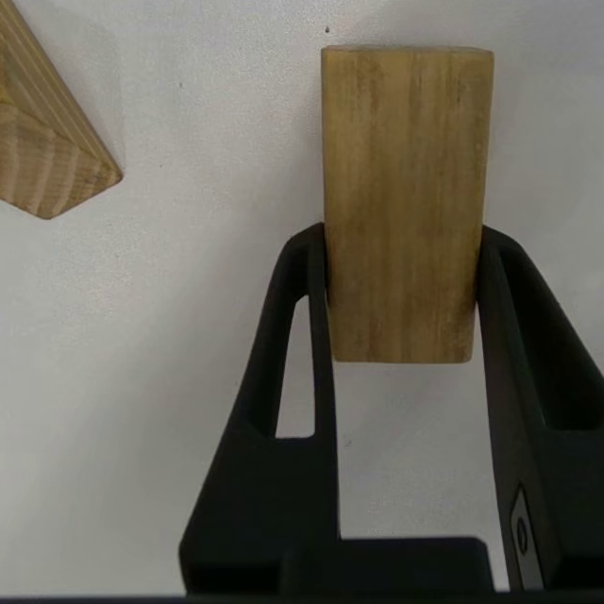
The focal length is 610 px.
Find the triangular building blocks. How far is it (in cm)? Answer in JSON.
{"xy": [5, 104], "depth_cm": 11.6}
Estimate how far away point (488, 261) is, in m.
0.11
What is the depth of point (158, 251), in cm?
15.1
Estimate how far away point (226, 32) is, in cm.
13.0
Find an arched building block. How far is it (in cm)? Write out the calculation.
Pixel: (403, 204)
Opposite edges: (402, 363), (408, 48)
Size in the image = √((408 − 402)² + (363 − 48)²) = 315 px
Real size ≈ 6.0 cm
Depth = focal length × real size ÷ size in the image = 610 × 6.0 ÷ 315 = 11.6 cm
